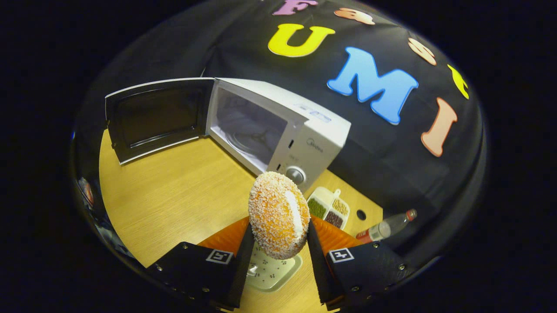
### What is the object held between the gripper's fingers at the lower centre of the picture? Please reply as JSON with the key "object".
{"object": "bread roll"}

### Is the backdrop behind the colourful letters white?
No, the backdrop is black.

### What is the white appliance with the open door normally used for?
Heating food

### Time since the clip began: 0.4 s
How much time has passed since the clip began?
0.4 s

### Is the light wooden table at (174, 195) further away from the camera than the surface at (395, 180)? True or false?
false

